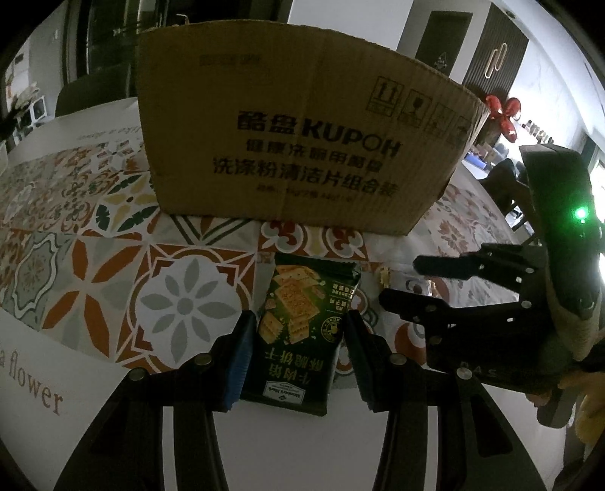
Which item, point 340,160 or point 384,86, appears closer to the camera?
point 384,86

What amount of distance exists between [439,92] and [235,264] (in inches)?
7.07

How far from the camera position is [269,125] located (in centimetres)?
11.8

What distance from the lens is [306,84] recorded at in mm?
98

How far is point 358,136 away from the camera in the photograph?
12.6 centimetres

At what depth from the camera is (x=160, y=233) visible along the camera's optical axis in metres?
0.164

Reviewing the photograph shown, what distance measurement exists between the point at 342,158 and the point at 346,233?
7.7cm

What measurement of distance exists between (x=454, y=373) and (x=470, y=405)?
0.015 metres

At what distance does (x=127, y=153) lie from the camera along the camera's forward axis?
0.738 feet

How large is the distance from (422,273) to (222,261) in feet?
0.545

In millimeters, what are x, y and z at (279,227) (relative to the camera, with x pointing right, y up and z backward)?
(-17, 24, -190)

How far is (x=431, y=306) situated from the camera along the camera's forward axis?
0.396ft

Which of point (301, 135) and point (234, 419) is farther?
point (301, 135)

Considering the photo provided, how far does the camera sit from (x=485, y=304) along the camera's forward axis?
7.40 inches

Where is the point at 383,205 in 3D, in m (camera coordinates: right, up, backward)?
(0.068, 0.041, -0.177)

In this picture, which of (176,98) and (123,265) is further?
(123,265)

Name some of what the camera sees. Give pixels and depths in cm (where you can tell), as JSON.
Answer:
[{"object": "tile-patterned cloth", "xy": [94, 272]}, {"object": "red ornament", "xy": [507, 111]}, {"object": "dark green cracker packet", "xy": [302, 332], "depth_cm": 11.1}, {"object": "large brown cardboard box", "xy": [302, 125], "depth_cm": 11.9}]

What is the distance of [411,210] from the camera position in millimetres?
181
